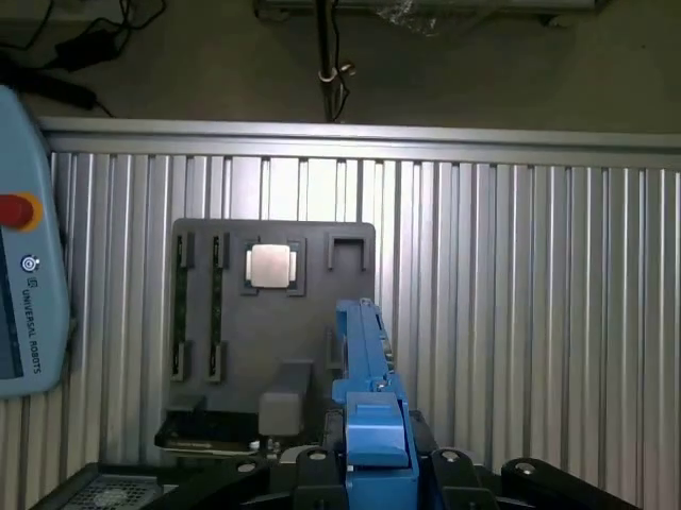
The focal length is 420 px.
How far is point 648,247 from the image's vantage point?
1.446ft

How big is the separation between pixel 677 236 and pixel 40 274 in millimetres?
646

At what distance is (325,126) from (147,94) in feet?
3.49

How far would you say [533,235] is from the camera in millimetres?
437

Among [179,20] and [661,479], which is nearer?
[661,479]

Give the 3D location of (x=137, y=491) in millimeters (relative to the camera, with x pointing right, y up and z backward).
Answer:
(-191, -219, -391)

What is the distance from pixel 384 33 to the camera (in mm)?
1262

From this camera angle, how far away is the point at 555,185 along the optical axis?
1.444 feet

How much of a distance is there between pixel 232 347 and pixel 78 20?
4.446ft

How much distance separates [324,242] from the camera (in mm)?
423

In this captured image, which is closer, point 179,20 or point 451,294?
point 451,294

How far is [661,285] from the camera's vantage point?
43.9cm

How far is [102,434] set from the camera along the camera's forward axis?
424mm

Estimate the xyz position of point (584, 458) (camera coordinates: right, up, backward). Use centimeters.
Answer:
(25.5, -20.7, -43.0)

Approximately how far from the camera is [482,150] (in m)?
0.44

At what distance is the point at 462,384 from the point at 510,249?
0.488ft

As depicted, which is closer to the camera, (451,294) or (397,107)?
(451,294)
